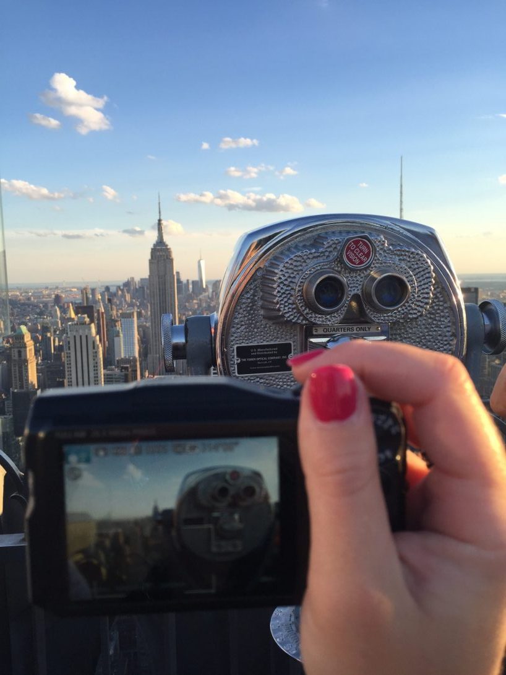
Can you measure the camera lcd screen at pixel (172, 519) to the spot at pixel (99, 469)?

26 mm.

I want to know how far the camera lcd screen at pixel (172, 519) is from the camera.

232 mm.

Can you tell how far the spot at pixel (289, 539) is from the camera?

233 mm.

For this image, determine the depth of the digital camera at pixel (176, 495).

231 mm.

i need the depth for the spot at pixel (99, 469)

228 mm.

